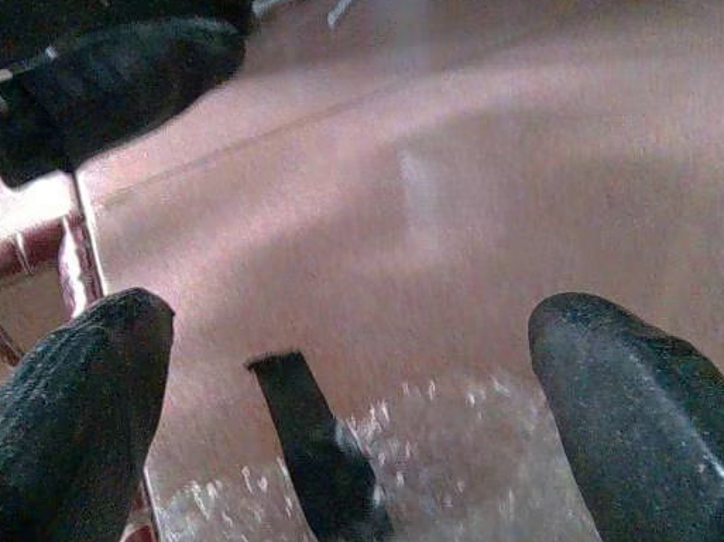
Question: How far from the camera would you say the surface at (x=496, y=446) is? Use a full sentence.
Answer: The camera is separated from the surface at (x=496, y=446) by 0.112 m.

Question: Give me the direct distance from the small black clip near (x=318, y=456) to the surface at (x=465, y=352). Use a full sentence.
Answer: Taking depth into account, the small black clip near (x=318, y=456) and the surface at (x=465, y=352) are 0.046 m apart.

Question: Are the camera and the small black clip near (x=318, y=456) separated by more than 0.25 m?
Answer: nope

